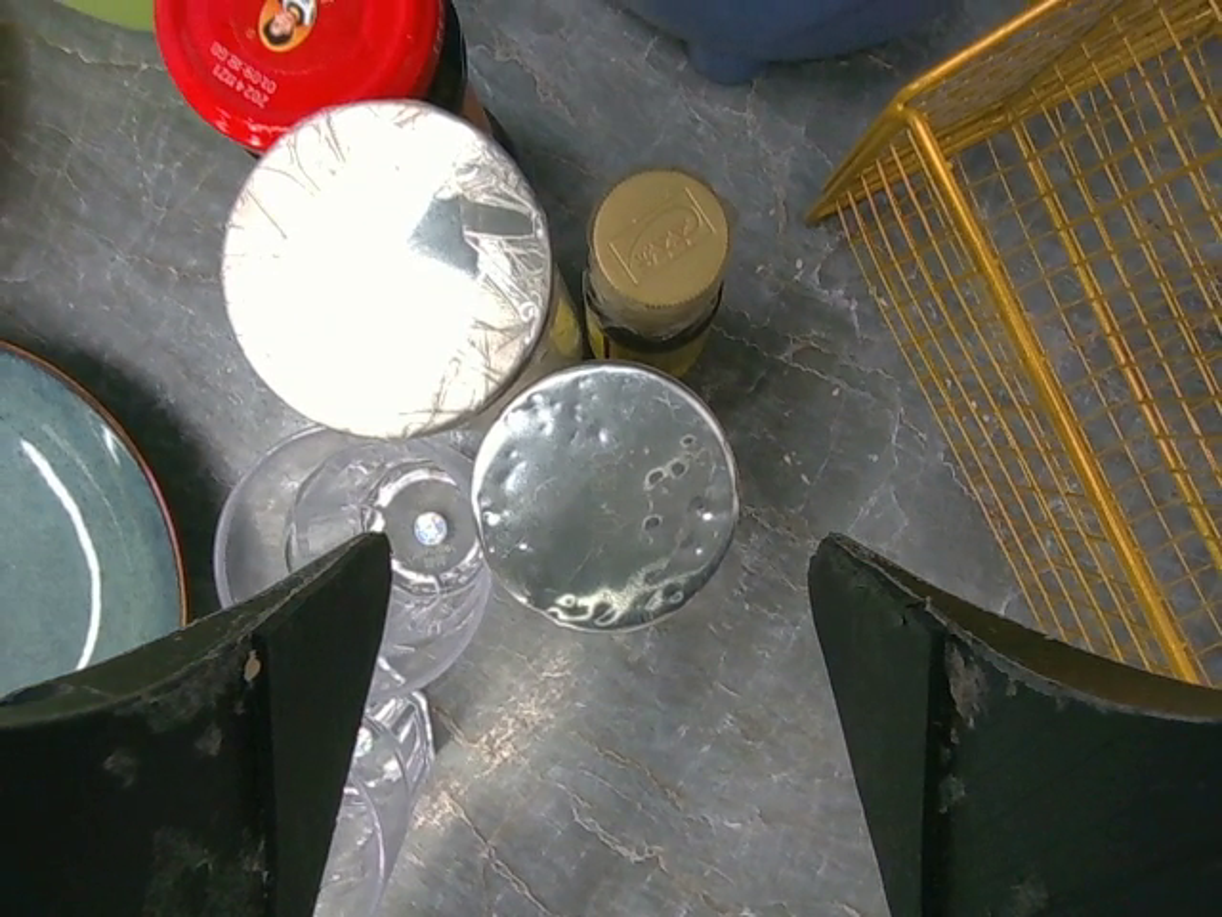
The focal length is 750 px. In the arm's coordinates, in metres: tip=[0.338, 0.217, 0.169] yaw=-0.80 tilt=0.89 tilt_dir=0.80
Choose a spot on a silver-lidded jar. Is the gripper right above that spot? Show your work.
Silver-lidded jar: at (604, 495)
Spot straight below the gripper: (597, 548)
Offset right in the picture ~ 0.002 m
Offset up in the picture ~ 0.011 m
Picture right, in the arm's axes = (cos(yaw), sin(yaw)) = (cos(-0.80), sin(-0.80)) = (0.697, -0.717)
Picture up, in the arm's axes = (-sin(yaw), cos(yaw)) = (0.717, 0.697)
Move = offset right * picture right + offset up * picture up = 0.002 * (0.697, -0.717) + 0.011 * (0.717, 0.697) = (0.009, 0.006) m
New position = tip + move = (0.338, 0.217) + (0.009, 0.006) = (0.347, 0.223) m
Length of the move = sqrt(0.009**2 + 0.006**2) = 0.011 m
Lined up (within 0.02 m)? 0.011 < 0.02, so yes
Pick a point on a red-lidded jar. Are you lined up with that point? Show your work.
Red-lidded jar: at (256, 65)
Spot straight below the gripper: (597, 548)
Offset right in the picture ~ -0.077 m
Offset up in the picture ~ 0.108 m
Picture right, in the arm's axes = (cos(yaw), sin(yaw)) = (cos(-0.80), sin(-0.80)) = (0.697, -0.717)
Picture up, in the arm's axes = (-sin(yaw), cos(yaw)) = (0.717, 0.697)
Move = offset right * picture right + offset up * picture up = -0.077 * (0.697, -0.717) + 0.108 * (0.717, 0.697) = (0.024, 0.130) m
New position = tip + move = (0.338, 0.217) + (0.024, 0.130) = (0.362, 0.347) m
Length of the move = sqrt(0.024**2 + 0.130**2) = 0.132 m
Lined up (within 0.02 m)? 0.132 >= 0.02, so no
